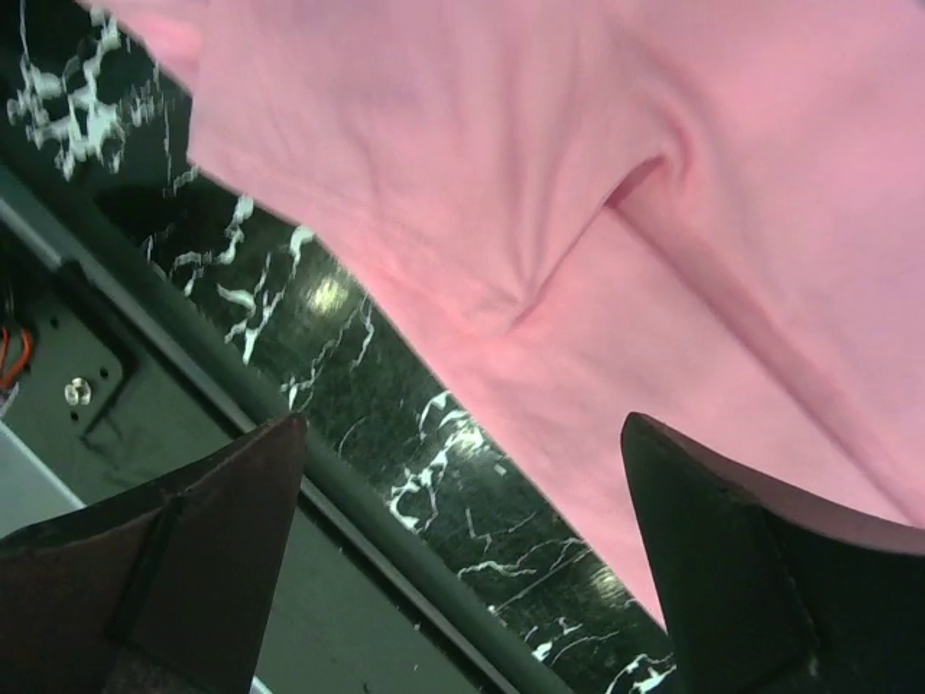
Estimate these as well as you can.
The TCP must translate sideways to align with the pink cloth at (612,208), by six centimetres right.
Measured from the camera, the pink cloth is twenty-four centimetres away.
